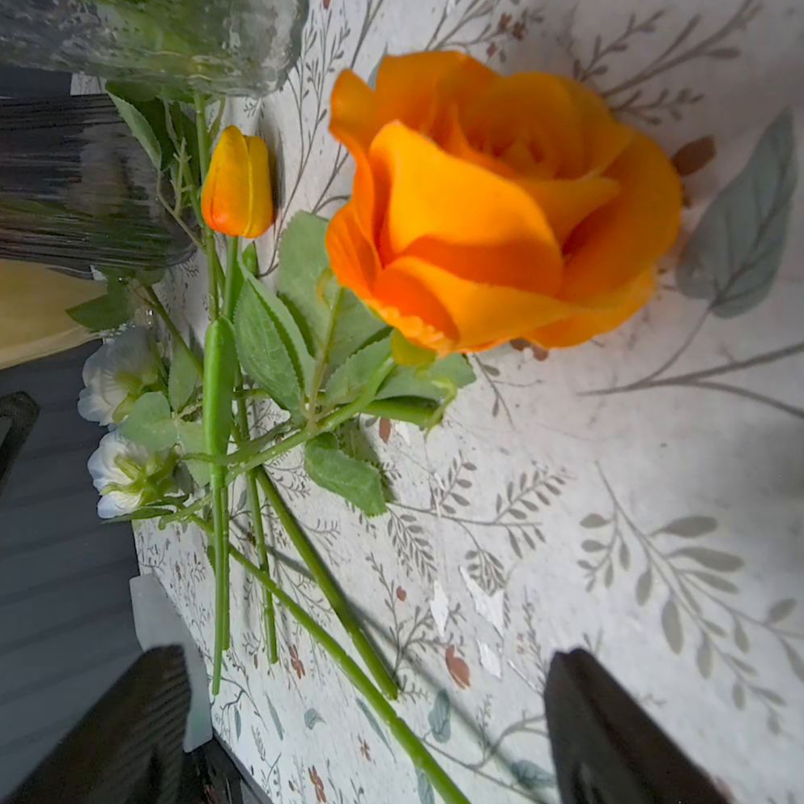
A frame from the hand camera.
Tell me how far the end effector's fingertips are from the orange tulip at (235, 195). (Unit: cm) Around 19.8 cm.
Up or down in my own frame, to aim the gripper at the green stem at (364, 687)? Down.
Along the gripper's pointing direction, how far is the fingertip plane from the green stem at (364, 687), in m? Around 0.084 m.
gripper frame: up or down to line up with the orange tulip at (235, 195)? Up.
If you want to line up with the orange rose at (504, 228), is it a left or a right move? Right.
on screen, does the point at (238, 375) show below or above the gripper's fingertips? Above.
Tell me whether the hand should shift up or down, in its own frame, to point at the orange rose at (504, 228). Up.
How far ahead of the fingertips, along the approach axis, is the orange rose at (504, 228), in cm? Around 2.8 cm.
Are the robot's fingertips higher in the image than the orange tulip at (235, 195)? No.
